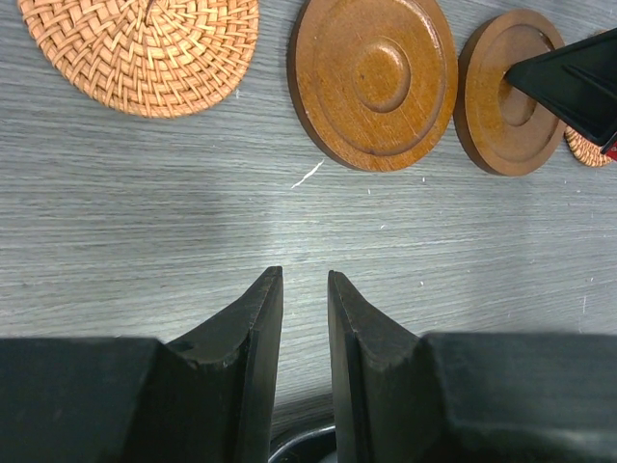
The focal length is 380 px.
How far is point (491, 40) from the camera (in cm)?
23.9
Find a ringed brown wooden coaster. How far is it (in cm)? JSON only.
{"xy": [373, 72], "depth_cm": 21.0}
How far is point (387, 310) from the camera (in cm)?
24.9
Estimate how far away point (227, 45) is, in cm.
17.5
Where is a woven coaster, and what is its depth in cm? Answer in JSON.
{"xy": [157, 58], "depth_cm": 16.5}
